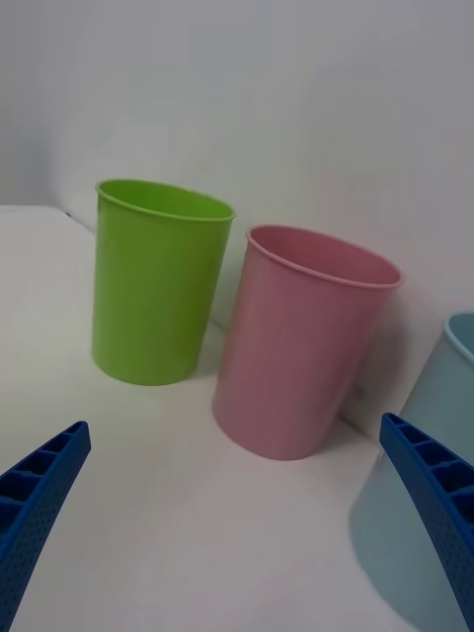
Operator: the pink bin how wide
Give it in millimeters.
Robot: 140
Operator: Measure longest side of the pink bin. Give it in millimeters.
Robot: 267
